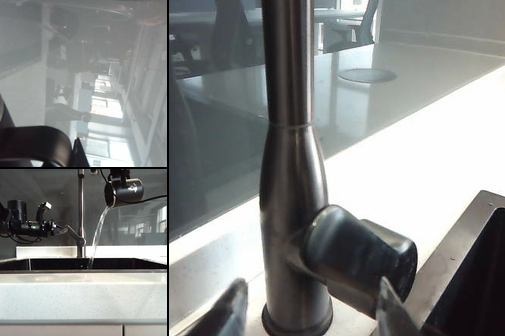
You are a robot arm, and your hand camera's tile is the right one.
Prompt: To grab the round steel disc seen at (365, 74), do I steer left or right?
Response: With respect to the fingers, the round steel disc seen at (365, 74) is located on the right.

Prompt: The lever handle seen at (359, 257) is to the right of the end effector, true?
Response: Yes.

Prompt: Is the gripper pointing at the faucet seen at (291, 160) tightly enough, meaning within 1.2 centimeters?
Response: No.

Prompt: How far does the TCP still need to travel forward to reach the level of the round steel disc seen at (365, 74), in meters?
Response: Along where the gripper points, the separation between its tips and the round steel disc seen at (365, 74) is 0.316 meters.

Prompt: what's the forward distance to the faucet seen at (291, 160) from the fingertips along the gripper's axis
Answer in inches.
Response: Along where the gripper points, the separation between its tips and the faucet seen at (291, 160) is 3.5 inches.

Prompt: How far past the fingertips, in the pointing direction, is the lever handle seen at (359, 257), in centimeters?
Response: The approach-axis offset between the TCP and the lever handle seen at (359, 257) is 5.4 centimeters.

